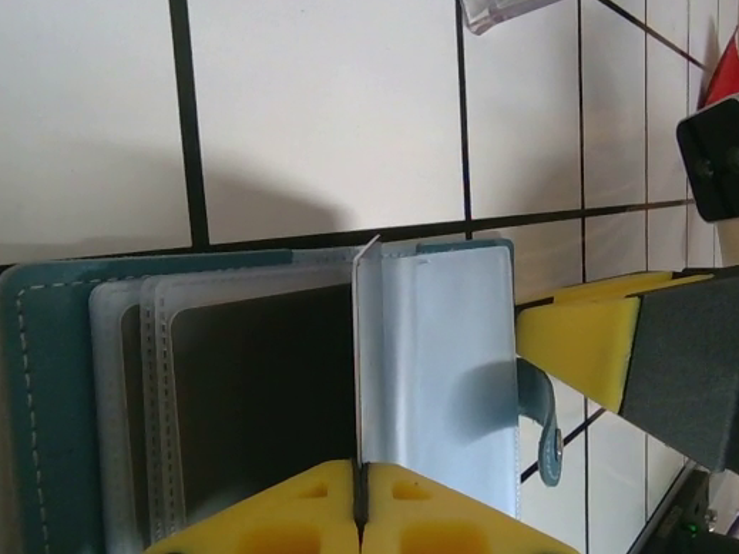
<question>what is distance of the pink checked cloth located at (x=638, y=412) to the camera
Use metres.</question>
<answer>I don't see a pink checked cloth.</answer>
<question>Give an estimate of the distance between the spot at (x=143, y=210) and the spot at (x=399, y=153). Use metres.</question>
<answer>0.077m</answer>
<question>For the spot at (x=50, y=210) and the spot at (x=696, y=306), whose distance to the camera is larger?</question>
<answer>The spot at (x=696, y=306)</answer>
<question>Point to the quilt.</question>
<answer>I don't see the quilt anywhere in the frame.</answer>
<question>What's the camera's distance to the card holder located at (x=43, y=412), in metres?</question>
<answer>0.084m</answer>
